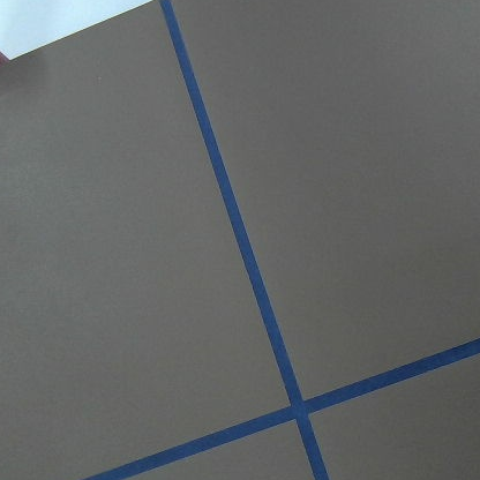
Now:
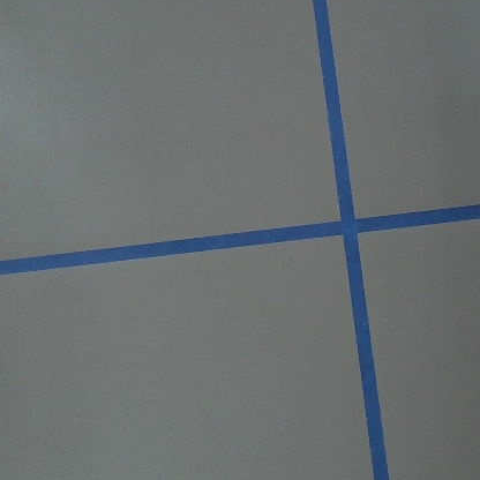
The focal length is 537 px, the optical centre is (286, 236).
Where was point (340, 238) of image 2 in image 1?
[293, 422]
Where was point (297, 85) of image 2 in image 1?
[228, 289]
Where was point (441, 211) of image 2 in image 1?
[380, 376]
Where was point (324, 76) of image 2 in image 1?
[250, 275]
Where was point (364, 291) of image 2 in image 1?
[327, 470]
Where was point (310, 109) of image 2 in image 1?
[244, 307]
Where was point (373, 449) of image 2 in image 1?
out of view
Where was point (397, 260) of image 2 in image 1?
[351, 432]
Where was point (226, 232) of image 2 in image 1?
[192, 439]
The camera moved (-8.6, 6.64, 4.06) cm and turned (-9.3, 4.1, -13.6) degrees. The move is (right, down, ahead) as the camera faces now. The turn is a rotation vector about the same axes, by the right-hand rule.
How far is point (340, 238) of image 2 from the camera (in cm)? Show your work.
Same point in image 1: (293, 422)
Lens distortion: small
Corrected for the turn = (293, 422) rotated by (9.3, -4.1, 13.6) degrees = (223, 322)
Shift in x = 223 - 340 = -117 px
Pixels from centre = 223 - 286 = -63 px
Depth = (focal length * move right - pixels from centre * move ahead) / shift = (537 * (-8.6) - (-63) * 4.06) / (-117) = (-4618.2 - (-255.78)) / (-117) = -4362.42 / (-117) = 37.3 cm
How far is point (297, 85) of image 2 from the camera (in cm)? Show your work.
Same point in image 1: (228, 289)
Lens distortion: small
Corrected for the turn = (228, 289) rotated by (9.3, -4.1, 13.6) degrees = (188, 183)
Shift in x = 188 - 297 = -109 px
Pixels from centre = 188 - 286 = -98 px
Depth = (focal length * move right - pixels from centre * move ahead) / shift = (537 * (-8.6) - (-98) * 4.06) / (-109) = (-4618.2 - (-397.88)) / (-109) = -4220.32 / (-109) = 38.7 cm
